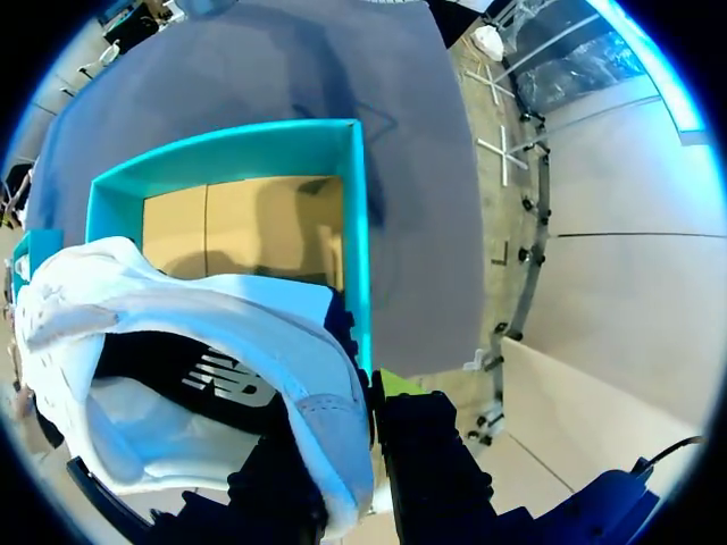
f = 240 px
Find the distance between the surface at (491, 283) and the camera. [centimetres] 125.5 centimetres
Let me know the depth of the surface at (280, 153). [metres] 0.241 metres
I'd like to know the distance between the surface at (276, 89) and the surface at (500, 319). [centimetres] 152.4 centimetres
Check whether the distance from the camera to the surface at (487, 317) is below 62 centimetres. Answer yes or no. No
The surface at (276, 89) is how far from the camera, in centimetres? 30.0 centimetres
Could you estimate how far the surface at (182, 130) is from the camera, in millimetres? 278 millimetres
